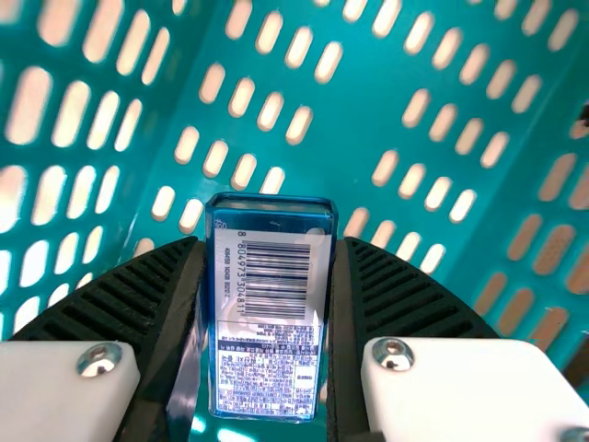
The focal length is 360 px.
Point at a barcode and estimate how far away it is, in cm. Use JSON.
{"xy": [277, 267], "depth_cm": 11.2}
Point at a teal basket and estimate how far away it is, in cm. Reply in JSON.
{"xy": [426, 114], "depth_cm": 20.5}
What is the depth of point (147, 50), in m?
0.15
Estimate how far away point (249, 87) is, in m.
0.20
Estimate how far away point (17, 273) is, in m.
0.14
